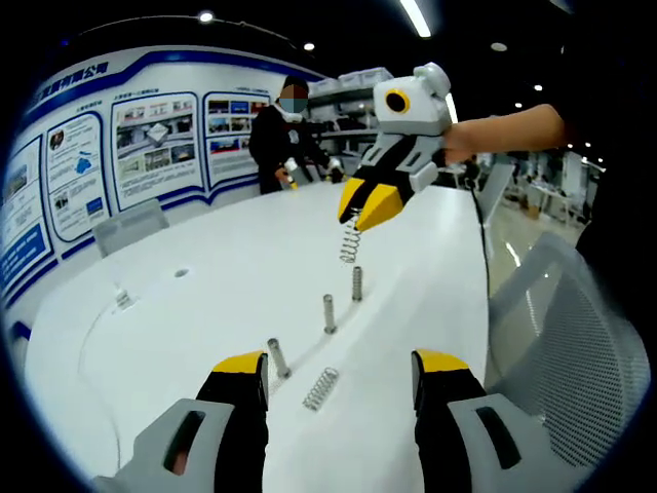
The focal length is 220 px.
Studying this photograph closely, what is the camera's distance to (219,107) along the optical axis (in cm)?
172.4

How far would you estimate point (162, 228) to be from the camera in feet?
2.866

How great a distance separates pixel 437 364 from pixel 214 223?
905 millimetres

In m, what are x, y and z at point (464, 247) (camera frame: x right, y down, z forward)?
(0.346, -0.013, 0.509)

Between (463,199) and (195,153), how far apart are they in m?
2.354

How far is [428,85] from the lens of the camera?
6.06 inches

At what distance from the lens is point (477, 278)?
0.371m

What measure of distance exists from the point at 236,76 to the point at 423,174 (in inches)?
109.40

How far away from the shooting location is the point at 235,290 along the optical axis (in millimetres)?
372

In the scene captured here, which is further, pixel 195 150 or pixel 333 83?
pixel 333 83

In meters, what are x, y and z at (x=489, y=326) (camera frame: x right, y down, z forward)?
(0.259, 0.125, 0.283)

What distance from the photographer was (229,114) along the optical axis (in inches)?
73.23

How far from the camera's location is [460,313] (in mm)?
291

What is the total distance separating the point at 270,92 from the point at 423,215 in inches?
104.78

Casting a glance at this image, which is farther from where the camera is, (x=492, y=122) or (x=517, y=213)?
(x=517, y=213)

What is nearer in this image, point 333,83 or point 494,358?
point 494,358

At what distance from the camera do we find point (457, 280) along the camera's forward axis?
0.372 metres
